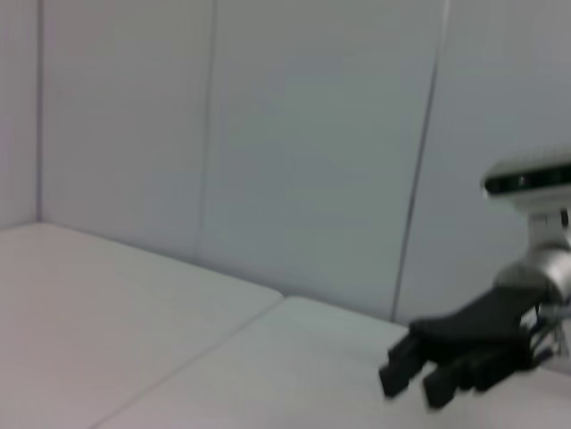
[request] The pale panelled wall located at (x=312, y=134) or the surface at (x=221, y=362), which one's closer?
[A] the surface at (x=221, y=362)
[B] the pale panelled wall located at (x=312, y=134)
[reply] [A]
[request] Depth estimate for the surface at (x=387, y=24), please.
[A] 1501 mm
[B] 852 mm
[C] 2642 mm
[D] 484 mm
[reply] [B]
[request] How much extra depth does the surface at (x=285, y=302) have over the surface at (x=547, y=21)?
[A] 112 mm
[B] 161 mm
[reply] [B]
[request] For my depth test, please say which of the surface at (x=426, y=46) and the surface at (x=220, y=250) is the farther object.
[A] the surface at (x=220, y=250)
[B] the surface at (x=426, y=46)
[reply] [A]
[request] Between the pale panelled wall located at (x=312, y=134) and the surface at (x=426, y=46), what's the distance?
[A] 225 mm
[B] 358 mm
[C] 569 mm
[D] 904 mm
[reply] [A]
